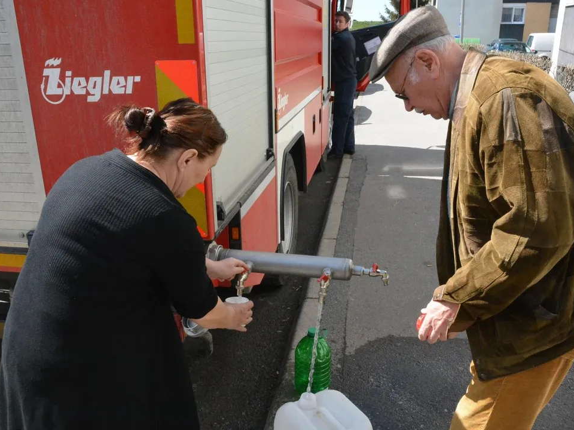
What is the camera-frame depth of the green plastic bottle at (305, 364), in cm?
311.1
